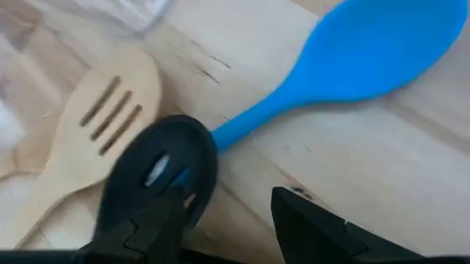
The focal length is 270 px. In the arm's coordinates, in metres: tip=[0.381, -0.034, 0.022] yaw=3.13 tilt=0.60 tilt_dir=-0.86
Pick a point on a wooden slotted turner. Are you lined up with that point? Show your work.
Wooden slotted turner: at (111, 111)
Going straight down, the gripper lands at: (251, 191)
Gap right in the picture ≈ -0.081 m
Gap up in the picture ≈ 0.045 m
Picture right, in the arm's axes = (cos(yaw), sin(yaw)) = (cos(3.13), sin(3.13)) = (-1.000, 0.012)
Picture up, in the arm's axes = (-sin(yaw), cos(yaw)) = (-0.012, -1.000)
Move = gap right × picture right + gap up × picture up = -0.081 × (-1.000, 0.012) + 0.045 × (-0.012, -1.000) = (0.080, -0.046) m
Target = tip + move = (0.381, -0.034) + (0.080, -0.046) = (0.461, -0.080) m
Length of the move = √(0.080² + (-0.046)²) = 0.092 m
Lined up (within 0.02 m)? 0.092 ≥ 0.02, so no
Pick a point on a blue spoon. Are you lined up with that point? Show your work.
Blue spoon: at (380, 39)
Going straight down, the gripper lands at: (251, 191)
Gap right in the picture ≈ 0.057 m
Gap up in the picture ≈ 0.064 m
Picture right, in the arm's axes = (cos(yaw), sin(yaw)) = (cos(3.13), sin(3.13)) = (-1.000, 0.012)
Picture up, in the arm's axes = (-sin(yaw), cos(yaw)) = (-0.012, -1.000)
Move = gap right × picture right + gap up × picture up = 0.057 × (-1.000, 0.012) + 0.064 × (-0.012, -1.000) = (-0.058, -0.063) m
Target = tip + move = (0.381, -0.034) + (-0.058, -0.063) = (0.323, -0.097) m
Length of the move = √((-0.058)² + (-0.063)²) = 0.086 m
Lined up (within 0.02 m)? 0.086 ≥ 0.02, so no
